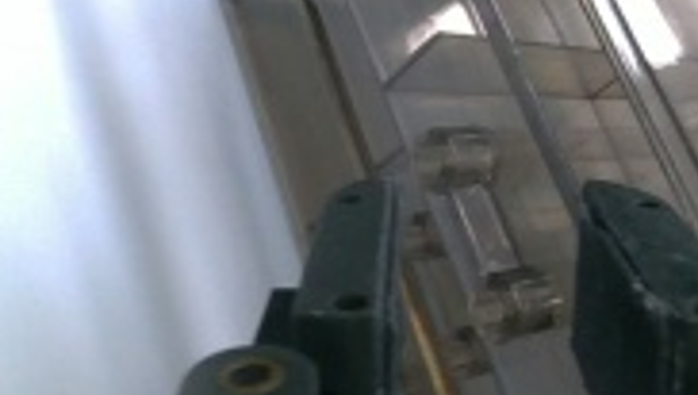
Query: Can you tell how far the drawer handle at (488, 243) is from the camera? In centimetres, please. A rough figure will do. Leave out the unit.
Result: 14
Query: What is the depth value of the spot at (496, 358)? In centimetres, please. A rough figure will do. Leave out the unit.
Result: 14
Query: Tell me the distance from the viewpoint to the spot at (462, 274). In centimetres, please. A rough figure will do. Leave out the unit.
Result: 14
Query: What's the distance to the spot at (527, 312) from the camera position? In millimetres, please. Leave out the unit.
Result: 135
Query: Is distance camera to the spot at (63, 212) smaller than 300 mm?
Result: Yes
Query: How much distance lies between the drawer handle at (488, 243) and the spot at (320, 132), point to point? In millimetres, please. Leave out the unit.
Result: 78
